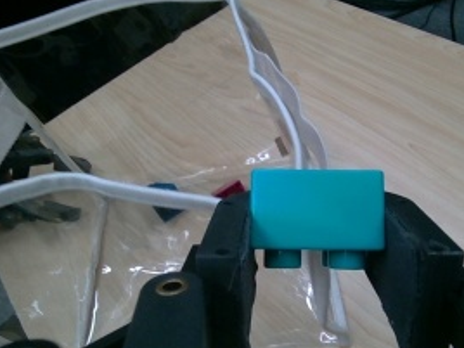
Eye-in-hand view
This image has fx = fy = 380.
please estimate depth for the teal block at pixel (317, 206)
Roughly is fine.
about 4 inches
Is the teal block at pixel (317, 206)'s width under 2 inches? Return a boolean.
true
